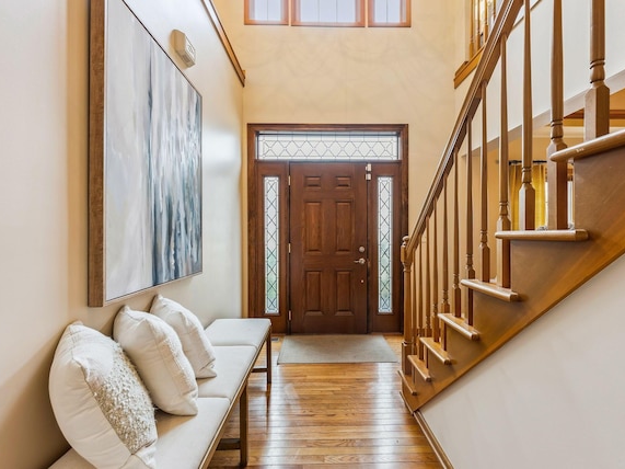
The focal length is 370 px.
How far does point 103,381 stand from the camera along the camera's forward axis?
1.11 m

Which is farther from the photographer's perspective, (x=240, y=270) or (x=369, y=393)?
(x=240, y=270)

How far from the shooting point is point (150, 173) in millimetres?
1865

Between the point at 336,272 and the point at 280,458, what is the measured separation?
8.42 feet

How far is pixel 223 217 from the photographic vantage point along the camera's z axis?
3530 mm

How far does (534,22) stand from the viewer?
278 centimetres

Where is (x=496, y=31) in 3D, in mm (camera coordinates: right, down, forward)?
(734, -810, 1456)

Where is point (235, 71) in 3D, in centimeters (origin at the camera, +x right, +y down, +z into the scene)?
(-82, -174, 397)

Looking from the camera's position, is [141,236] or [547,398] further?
[141,236]

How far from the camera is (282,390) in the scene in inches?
114

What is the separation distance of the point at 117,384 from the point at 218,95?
2.72 m

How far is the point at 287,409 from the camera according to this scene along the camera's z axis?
2598 millimetres

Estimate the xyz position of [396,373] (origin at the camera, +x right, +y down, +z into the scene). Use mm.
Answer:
(732, 1200, 3181)

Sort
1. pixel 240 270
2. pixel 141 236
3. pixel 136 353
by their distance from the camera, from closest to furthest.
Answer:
pixel 136 353 → pixel 141 236 → pixel 240 270

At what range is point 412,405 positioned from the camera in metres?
2.43

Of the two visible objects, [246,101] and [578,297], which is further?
[246,101]

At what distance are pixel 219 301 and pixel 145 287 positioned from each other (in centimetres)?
158

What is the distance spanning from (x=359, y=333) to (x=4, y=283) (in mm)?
3803

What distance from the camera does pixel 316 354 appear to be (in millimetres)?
3722

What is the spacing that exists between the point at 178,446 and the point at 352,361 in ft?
7.98

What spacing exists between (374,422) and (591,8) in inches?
92.1

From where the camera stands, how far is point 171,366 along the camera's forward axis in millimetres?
1449

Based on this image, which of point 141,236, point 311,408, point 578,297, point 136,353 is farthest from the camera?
point 311,408
